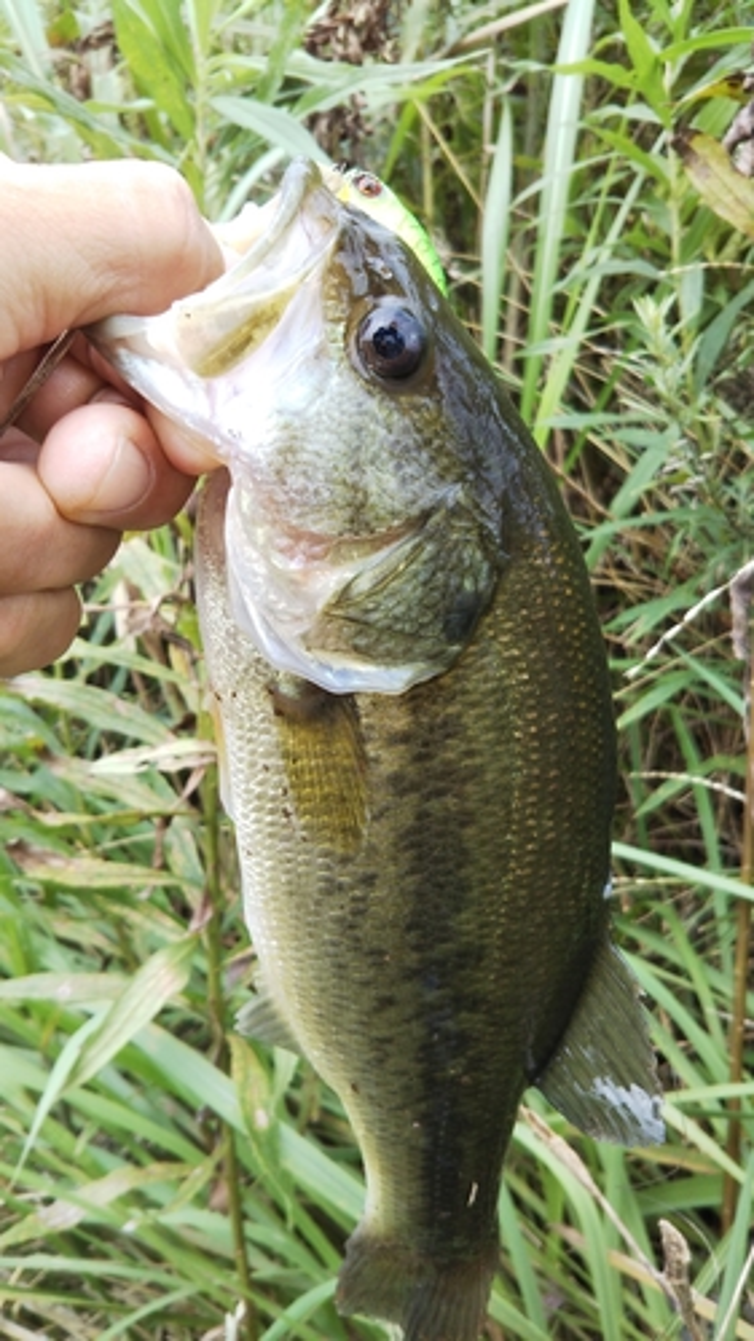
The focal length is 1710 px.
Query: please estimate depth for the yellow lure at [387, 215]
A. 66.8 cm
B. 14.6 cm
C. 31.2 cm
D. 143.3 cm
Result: C.
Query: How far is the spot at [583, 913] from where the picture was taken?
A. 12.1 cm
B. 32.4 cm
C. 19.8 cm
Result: B.
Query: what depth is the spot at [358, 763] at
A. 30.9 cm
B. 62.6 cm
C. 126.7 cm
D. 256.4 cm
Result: A.
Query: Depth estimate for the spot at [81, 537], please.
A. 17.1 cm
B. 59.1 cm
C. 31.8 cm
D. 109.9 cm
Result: C.
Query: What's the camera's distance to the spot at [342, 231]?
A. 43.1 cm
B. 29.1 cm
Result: B.
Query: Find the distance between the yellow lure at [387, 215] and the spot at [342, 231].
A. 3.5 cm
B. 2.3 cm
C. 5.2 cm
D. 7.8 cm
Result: B.
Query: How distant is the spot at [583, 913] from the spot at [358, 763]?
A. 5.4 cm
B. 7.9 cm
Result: A.
